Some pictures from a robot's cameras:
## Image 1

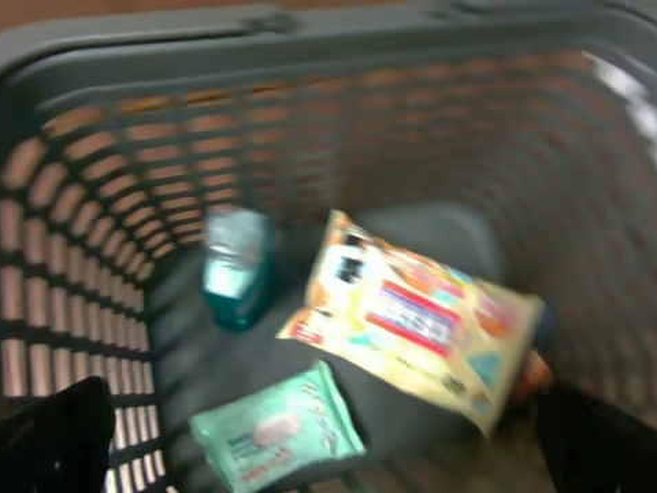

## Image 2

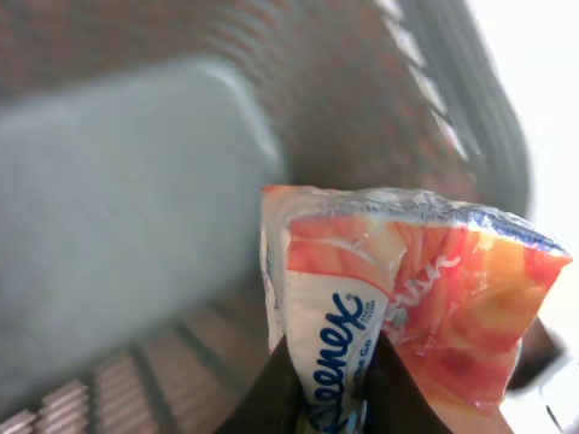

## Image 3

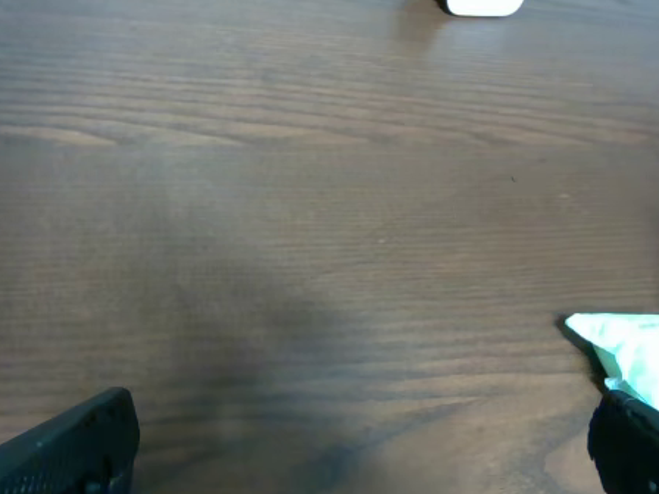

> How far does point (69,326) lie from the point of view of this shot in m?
0.214 m.
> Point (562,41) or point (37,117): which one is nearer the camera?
Point (37,117).
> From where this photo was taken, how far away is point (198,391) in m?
0.206 m.
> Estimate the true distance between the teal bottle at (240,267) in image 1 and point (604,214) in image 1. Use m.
0.280 m.
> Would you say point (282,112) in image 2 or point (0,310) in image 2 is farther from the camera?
Point (282,112) in image 2.
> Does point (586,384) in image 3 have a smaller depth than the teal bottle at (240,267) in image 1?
Yep.
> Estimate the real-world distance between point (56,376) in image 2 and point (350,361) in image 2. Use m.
0.345 m.
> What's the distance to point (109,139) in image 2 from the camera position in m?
0.380 m.
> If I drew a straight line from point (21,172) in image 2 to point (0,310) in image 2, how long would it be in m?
0.113 m.
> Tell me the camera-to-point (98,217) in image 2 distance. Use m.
0.365 m.
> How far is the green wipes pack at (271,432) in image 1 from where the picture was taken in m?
0.367 m.
